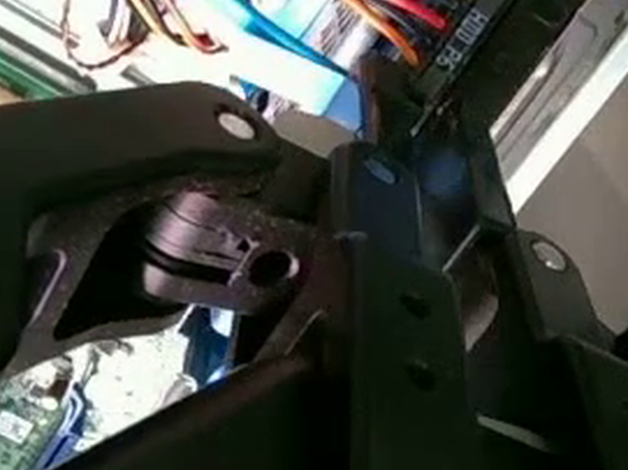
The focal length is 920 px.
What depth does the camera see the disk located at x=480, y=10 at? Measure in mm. 150 millimeters.
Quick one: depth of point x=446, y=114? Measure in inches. 6.1 inches.
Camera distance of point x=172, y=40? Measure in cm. 23.9 centimeters.
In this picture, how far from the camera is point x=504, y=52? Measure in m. 0.158 meters.
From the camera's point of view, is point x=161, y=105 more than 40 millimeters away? Yes.
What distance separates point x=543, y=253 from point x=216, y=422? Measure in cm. 6.2 centimeters.
